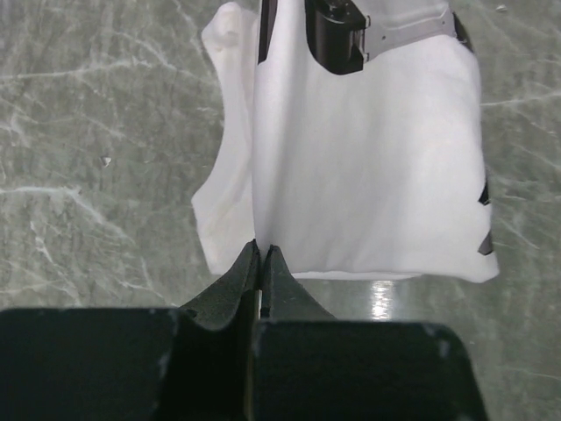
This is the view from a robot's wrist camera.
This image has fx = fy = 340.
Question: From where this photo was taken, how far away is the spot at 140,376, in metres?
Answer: About 0.030 m

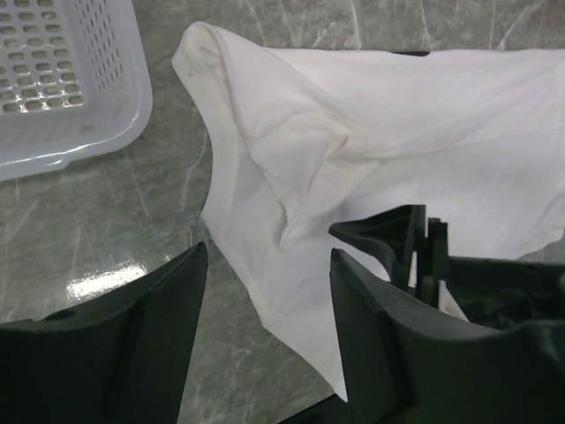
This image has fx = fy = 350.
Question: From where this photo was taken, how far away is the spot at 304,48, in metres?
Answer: About 0.383 m

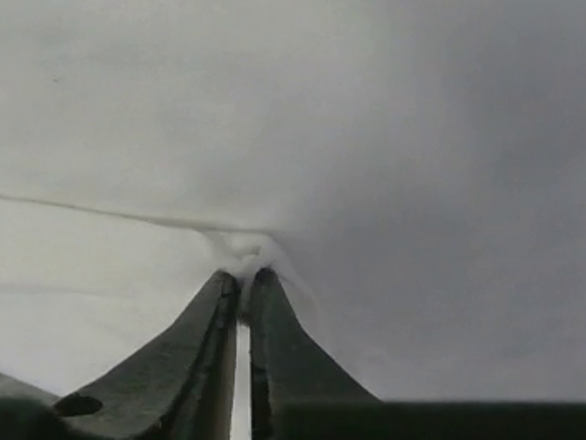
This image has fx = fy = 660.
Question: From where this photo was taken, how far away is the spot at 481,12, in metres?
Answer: About 0.109 m

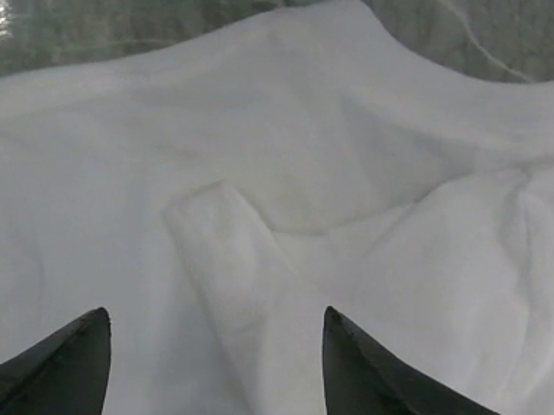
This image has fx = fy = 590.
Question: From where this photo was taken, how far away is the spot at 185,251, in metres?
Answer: About 0.228 m

